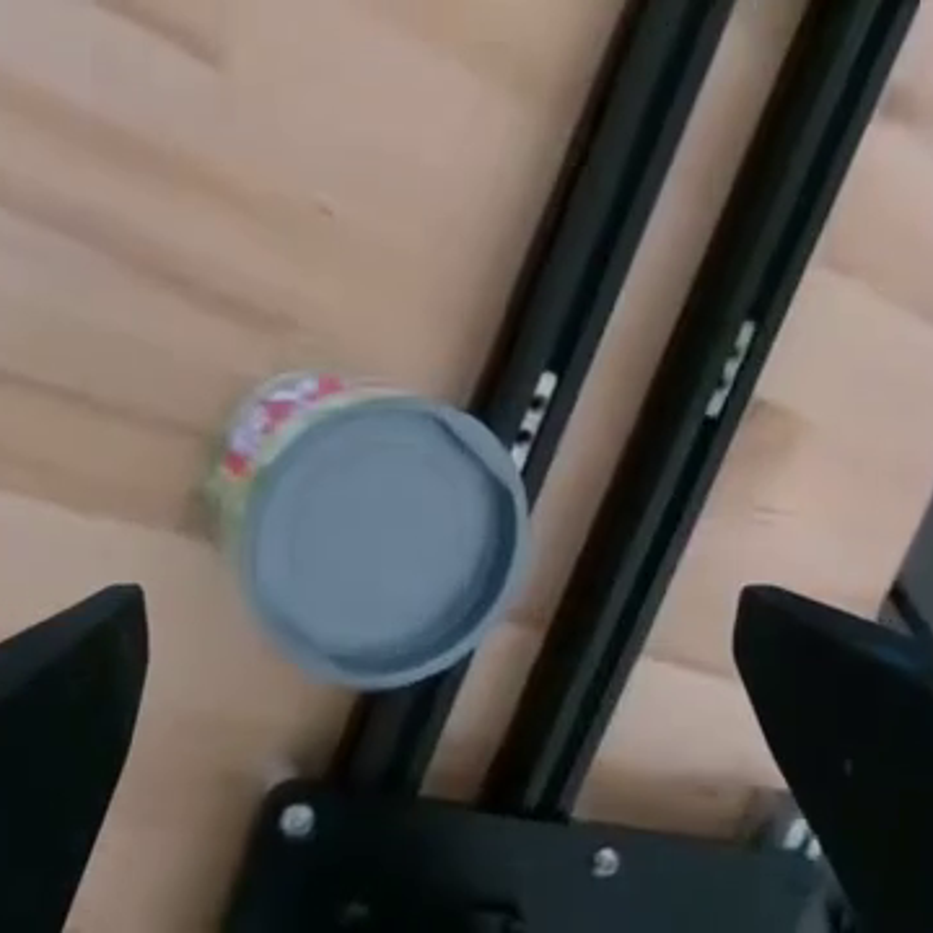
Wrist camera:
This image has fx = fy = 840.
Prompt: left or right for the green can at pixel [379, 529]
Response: The green can at pixel [379, 529]? left.

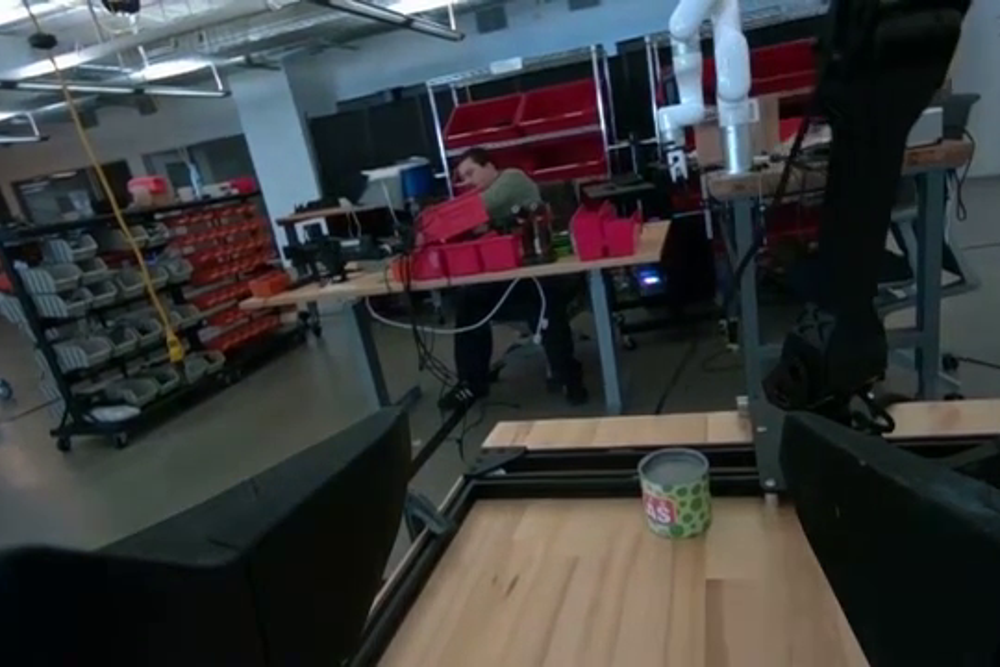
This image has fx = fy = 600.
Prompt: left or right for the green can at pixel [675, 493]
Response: The green can at pixel [675, 493]? right.

